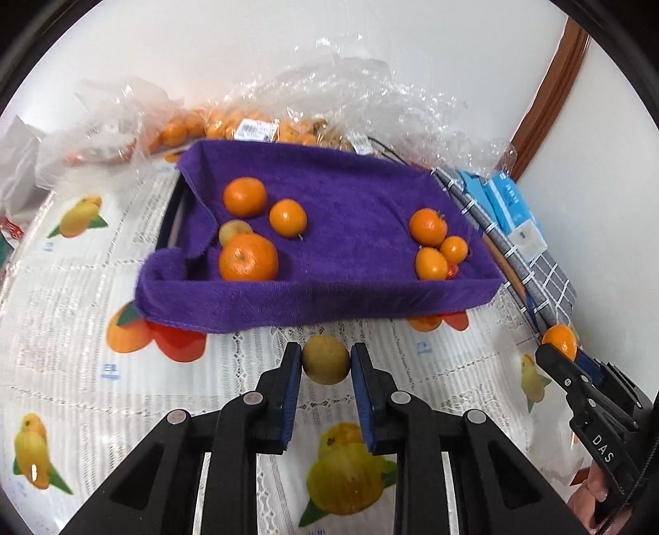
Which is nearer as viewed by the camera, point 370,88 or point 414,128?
point 370,88

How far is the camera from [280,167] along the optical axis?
0.898 feet

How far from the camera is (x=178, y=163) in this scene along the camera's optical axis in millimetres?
201

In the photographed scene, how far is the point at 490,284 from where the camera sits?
0.728 feet

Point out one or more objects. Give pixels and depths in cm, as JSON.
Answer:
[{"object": "yellow-green fruit", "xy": [325, 359], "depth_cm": 11.7}]

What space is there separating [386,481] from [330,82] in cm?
49.9

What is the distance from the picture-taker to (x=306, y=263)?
0.690 feet

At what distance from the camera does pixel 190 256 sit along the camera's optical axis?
0.17 metres

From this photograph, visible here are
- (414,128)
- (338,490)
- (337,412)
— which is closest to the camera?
(338,490)

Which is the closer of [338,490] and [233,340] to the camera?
[338,490]

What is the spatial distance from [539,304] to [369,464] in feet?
0.94

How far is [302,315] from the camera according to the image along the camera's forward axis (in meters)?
0.17

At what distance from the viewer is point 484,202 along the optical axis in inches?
13.55

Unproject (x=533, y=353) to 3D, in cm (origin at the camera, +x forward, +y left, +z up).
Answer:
(23.4, -27.1, -8.7)

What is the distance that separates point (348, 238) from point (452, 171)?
0.24 meters

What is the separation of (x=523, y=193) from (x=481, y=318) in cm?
54.1

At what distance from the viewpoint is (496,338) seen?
227 mm

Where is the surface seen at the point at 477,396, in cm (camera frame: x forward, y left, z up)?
(18.1, -13.8, -10.0)
